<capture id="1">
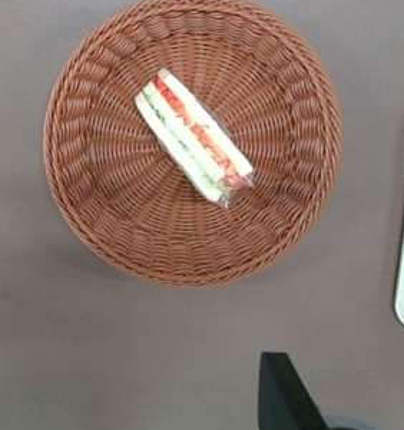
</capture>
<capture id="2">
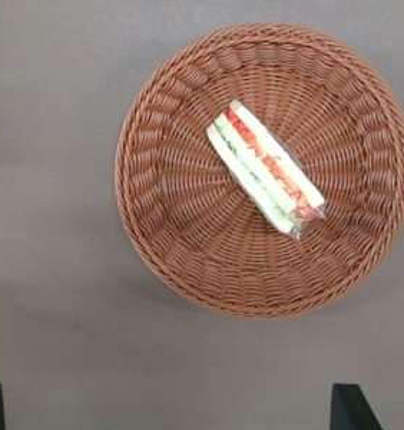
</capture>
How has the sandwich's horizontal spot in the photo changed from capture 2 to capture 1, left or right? left
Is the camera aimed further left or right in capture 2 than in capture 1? left
